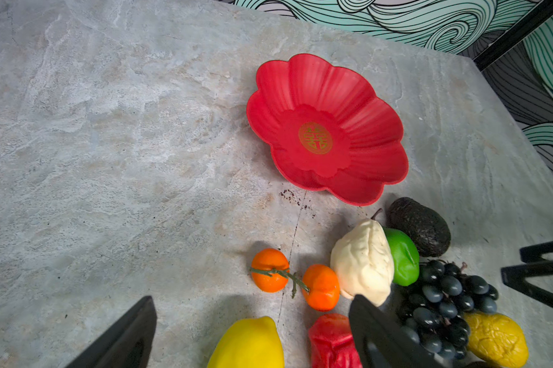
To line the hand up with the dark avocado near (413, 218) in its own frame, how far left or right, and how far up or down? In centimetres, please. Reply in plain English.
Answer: Aligning the claw with the dark avocado near (413, 218) in the gripper's frame takes 21.5 centimetres right and 8.4 centimetres down.
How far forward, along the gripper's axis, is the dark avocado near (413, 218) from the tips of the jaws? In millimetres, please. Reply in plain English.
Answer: The fingertips would draw even with the dark avocado near (413, 218) after a forward move of 170 millimetres.
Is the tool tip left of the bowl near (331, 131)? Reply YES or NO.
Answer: YES
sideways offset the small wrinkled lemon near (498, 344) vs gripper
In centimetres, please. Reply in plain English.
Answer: The left/right gap between the gripper fingers and the small wrinkled lemon near (498, 344) measures 27.5 centimetres right.
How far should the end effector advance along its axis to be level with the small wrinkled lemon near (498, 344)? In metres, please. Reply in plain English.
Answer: The forward offset of the small wrinkled lemon near (498, 344) from the gripper's fingertips along the gripper's pointing direction is 0.075 metres.
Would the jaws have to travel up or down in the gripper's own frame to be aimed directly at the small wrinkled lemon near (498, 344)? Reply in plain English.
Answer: To aim directly at the small wrinkled lemon near (498, 344), the end effector must shift, in its own frame, down.
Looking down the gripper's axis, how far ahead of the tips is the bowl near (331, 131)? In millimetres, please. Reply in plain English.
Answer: The along-axis distance from the fingertips to the bowl near (331, 131) works out to 308 millimetres.
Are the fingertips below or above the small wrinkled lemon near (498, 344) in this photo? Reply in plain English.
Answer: In the photo, the fingertips are above the small wrinkled lemon near (498, 344).
